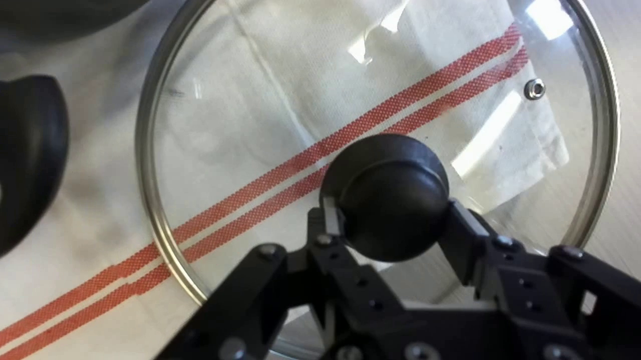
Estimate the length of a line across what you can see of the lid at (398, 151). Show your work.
True size ≈ 24.6 cm
Edges: (136, 151), (616, 151)
Size in pixels = 616 − 136 = 480 px
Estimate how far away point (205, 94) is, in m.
0.212
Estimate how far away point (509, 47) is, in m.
0.211
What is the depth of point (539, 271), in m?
0.102
